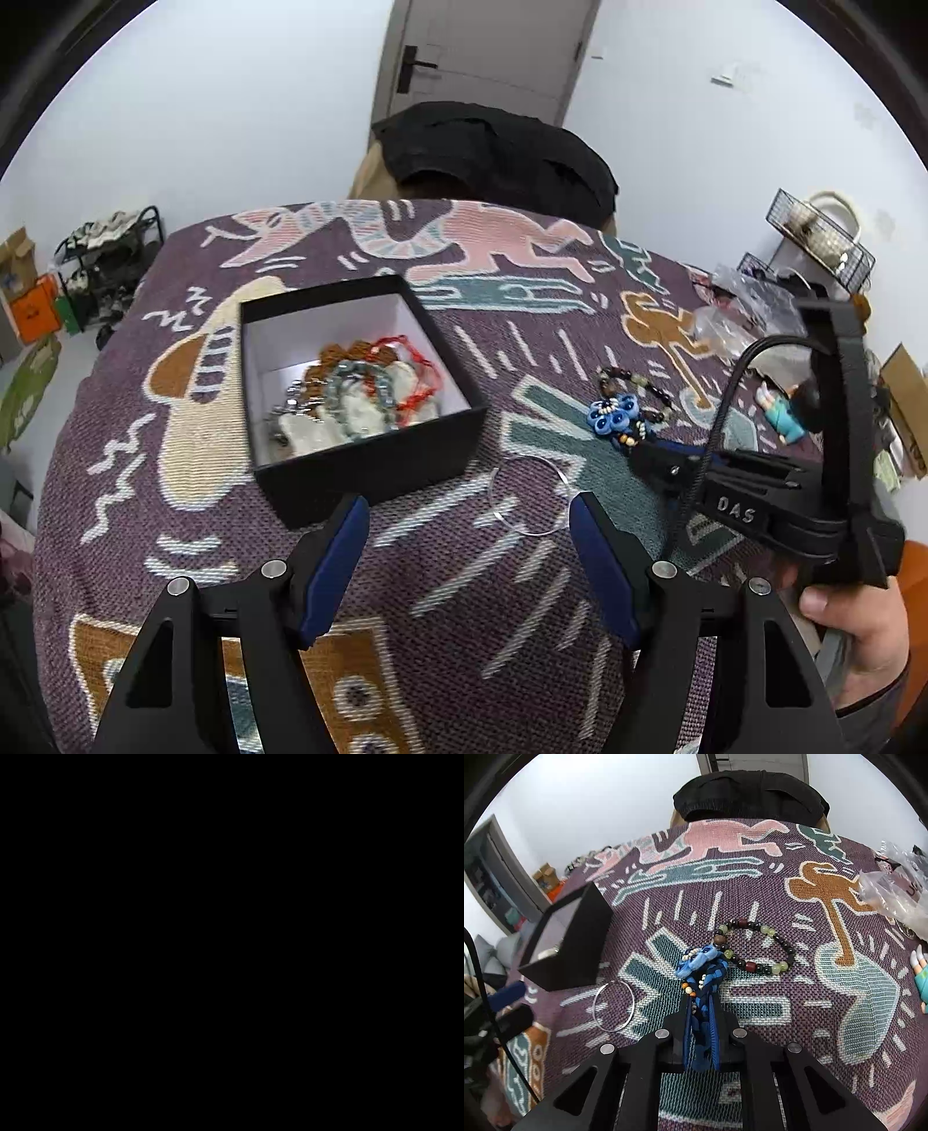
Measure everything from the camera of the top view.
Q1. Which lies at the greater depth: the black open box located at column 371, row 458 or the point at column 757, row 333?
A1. the point at column 757, row 333

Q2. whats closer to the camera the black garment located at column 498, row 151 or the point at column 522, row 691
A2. the point at column 522, row 691

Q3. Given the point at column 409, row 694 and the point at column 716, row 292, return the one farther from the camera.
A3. the point at column 716, row 292

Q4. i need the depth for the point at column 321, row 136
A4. around 109.6cm

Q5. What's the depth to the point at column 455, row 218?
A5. around 38.5cm

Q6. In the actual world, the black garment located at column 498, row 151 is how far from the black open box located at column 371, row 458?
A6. around 62.4cm

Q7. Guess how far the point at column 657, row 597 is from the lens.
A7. around 6.3cm

